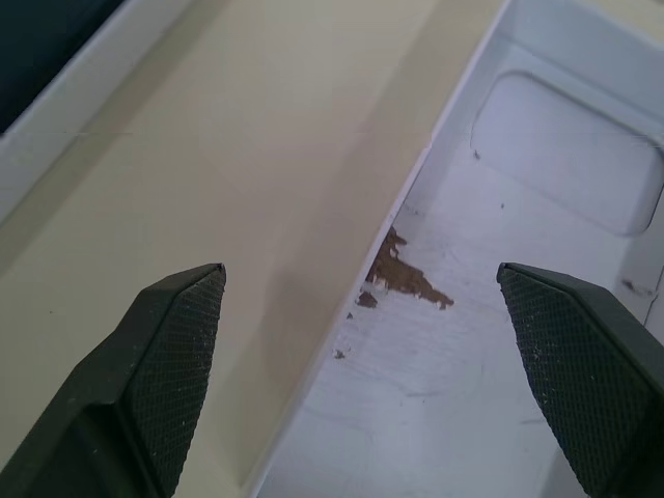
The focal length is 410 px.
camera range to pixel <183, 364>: 74mm
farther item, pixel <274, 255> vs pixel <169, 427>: pixel <274, 255>
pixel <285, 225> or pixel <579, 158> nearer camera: pixel <285, 225>
